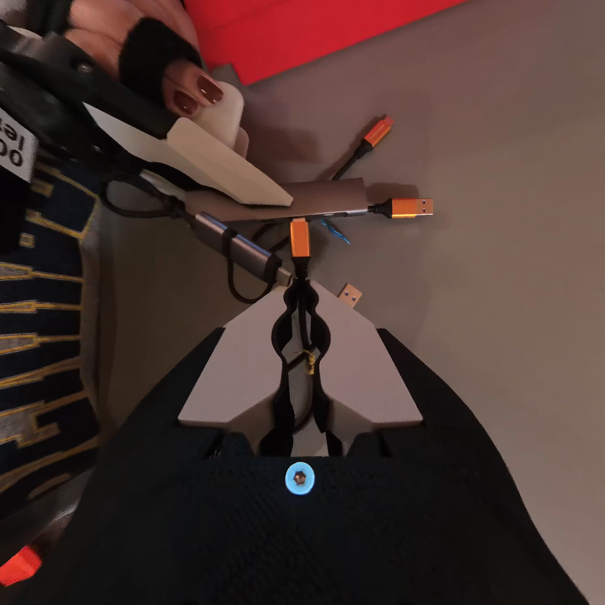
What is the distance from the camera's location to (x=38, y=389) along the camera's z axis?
17.3 centimetres

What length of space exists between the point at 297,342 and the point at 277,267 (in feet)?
0.304

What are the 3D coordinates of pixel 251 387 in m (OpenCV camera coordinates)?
(-0.015, 0.024, 0.073)

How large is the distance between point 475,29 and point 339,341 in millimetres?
278

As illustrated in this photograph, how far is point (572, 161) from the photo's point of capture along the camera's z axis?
0.605ft

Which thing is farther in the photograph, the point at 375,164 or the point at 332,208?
the point at 375,164

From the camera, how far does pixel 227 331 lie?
95mm

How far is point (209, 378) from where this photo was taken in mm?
76

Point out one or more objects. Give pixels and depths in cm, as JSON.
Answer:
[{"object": "orange-shelled plug", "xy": [299, 240], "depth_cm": 13.4}, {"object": "grey slab-shaped hub", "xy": [324, 199], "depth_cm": 14.5}, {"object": "orange USB-A plug", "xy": [411, 208], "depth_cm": 18.4}]

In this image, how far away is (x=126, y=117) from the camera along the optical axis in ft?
0.368

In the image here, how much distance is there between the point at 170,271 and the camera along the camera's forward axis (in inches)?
8.67

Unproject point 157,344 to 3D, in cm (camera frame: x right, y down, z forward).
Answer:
(-12.5, 3.6, 21.8)

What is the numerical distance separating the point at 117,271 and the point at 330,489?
0.255 metres

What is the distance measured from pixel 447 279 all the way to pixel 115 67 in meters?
0.230

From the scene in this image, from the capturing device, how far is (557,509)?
0.571ft

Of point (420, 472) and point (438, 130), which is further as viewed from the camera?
point (438, 130)

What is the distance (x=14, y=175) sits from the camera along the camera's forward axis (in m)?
0.144

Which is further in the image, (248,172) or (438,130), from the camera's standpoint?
(438,130)
